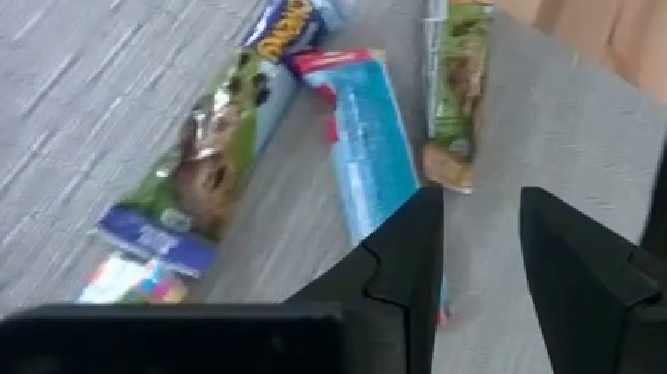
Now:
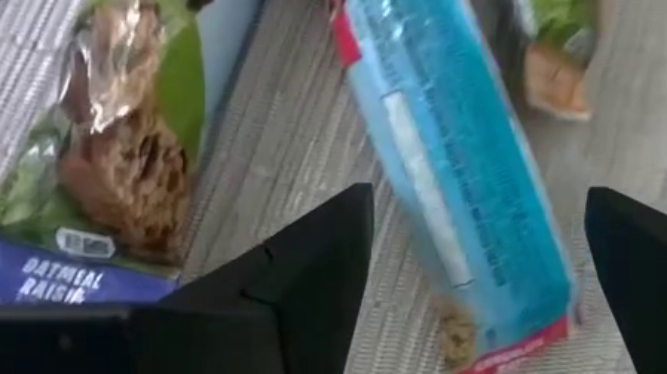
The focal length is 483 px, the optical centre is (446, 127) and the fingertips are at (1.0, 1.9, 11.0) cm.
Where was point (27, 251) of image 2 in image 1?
[144, 221]
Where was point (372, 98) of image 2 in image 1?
[341, 162]
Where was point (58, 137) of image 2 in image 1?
[176, 161]
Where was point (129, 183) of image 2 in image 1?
[207, 190]
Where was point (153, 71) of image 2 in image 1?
[231, 134]
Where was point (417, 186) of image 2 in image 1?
[359, 214]
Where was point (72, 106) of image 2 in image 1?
[184, 146]
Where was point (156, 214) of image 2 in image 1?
[218, 209]
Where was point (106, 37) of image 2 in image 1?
[210, 114]
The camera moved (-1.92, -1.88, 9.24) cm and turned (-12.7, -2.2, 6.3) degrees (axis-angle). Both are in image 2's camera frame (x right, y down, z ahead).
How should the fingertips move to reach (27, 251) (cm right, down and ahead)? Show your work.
Match in image 1: (144, 221)
Lens distortion: small
With the camera's turn undone = (144, 221) rotated by (12.7, 2.2, -6.3) degrees = (182, 142)
Shift in x = 182 - 27 = 155 px
Pixels from centre = 182 - 446 = -264 px
Depth = (focal length * move right - pixels from centre * move ahead) / shift = (483 * (-1.92) - (-264) * 9.24) / 155 = (-927.36 - (-2439.36)) / 155 = 1512 / 155 = 9.8 cm
Right of the camera: about -8.7 cm
Down from the camera: about 2.5 cm
Offset = (right, down, depth) - fingertips = (-8.7, 2.5, 9.8) - (1.0, 1.9, 11.0) = (-9.7, 0.6, -1.2) cm
Between the fingers? no
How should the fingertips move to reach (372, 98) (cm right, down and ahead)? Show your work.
Match in image 1: (341, 162)
Lens distortion: small
With the camera's turn undone = (341, 162) rotated by (12.7, 2.2, -6.3) degrees = (358, 65)
Shift in y = 65 - 98 = -33 px
Pixels from centre = 65 - 127 = -62 px
Depth = (focal length * move down - pixels from centre * move ahead) / shift = (483 * (-1.88) - (-62) * 9.24) / (-33) = (-908.04 - (-572.88)) / (-33) = -335.16 / (-33) = 10.2 cm
Right of the camera = (x - centre x) * depth / focal length = (372 - 446) * 10.2 / 483 = -1.6 cm
Down from the camera = (y - centre y) * depth / focal length = (98 - 127) * 10.2 / 483 = -0.6 cm
Offset = (right, down, depth) - fingertips = (-1.6, -0.6, 10.2) - (1.0, 1.9, 11.0) = (-2.6, -2.5, -0.8) cm
Between the fingers? no
